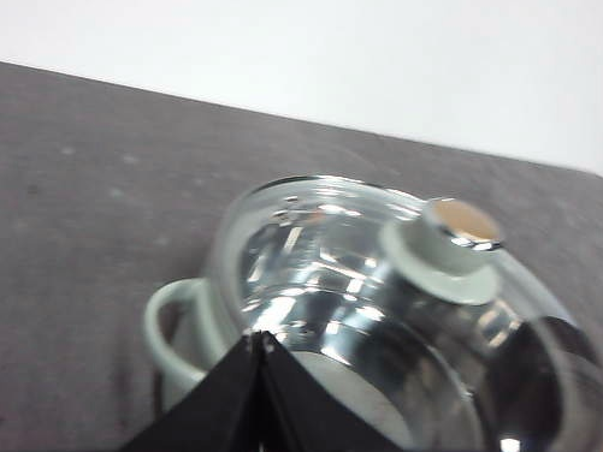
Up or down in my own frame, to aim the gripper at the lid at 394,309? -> down
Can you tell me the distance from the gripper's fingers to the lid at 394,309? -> about 286 mm
